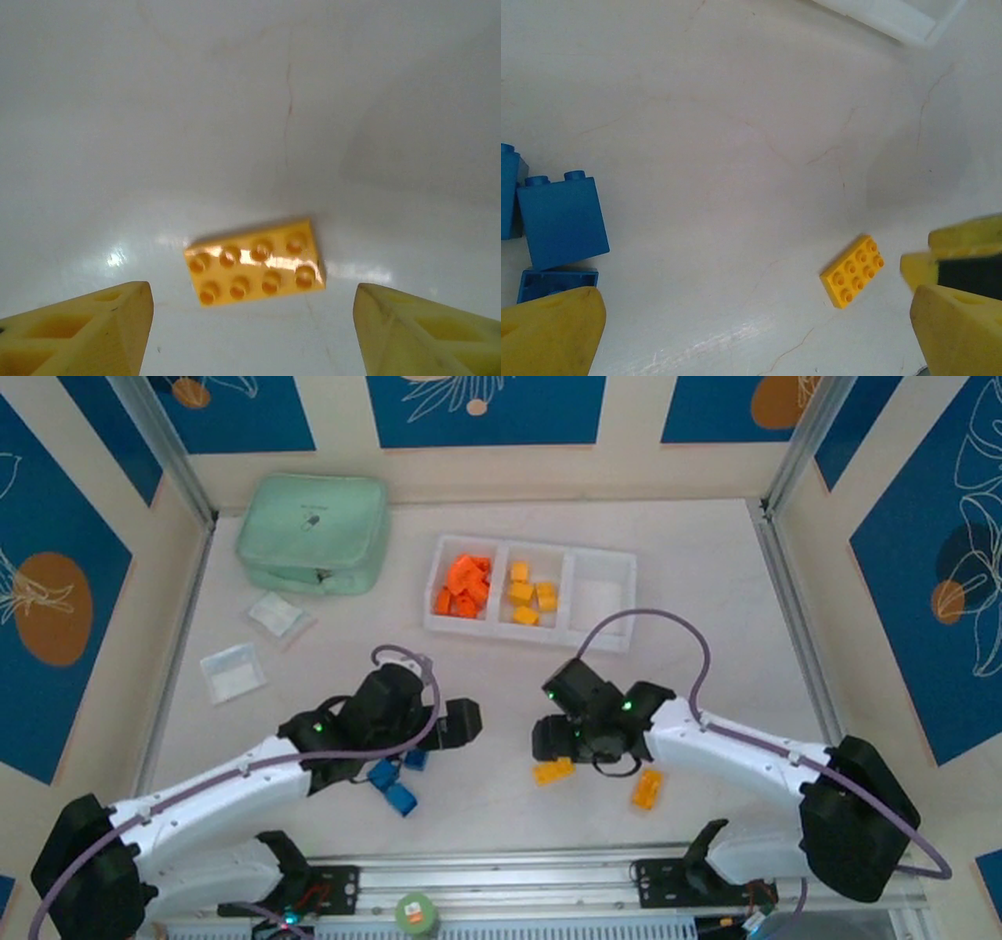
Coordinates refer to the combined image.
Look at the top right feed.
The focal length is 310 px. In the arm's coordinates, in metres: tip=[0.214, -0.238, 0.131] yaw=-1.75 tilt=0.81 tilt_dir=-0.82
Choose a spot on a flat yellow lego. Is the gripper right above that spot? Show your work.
Flat yellow lego: at (853, 270)
Going straight down, the gripper lands at: (660, 272)
Offset right in the image ≈ 0.157 m
Offset up in the image ≈ -0.008 m
Image right, in the arm's axes = (cos(yaw), sin(yaw)) = (cos(-1.75), sin(-1.75)) = (-0.178, -0.984)
Image up, in the arm's axes = (-sin(yaw), cos(yaw)) = (0.984, -0.178)
Move = offset right × image right + offset up × image up = 0.157 × (-0.178, -0.984) + (-0.008) × (0.984, -0.178) = (-0.036, -0.153) m
Target = tip + move = (0.214, -0.238) + (-0.036, -0.153) = (0.178, -0.391) m
Length of the move = √((-0.036)² + (-0.153)²) = 0.157 m
Lined up (within 0.02 m)? 0.157 ≥ 0.02, so no
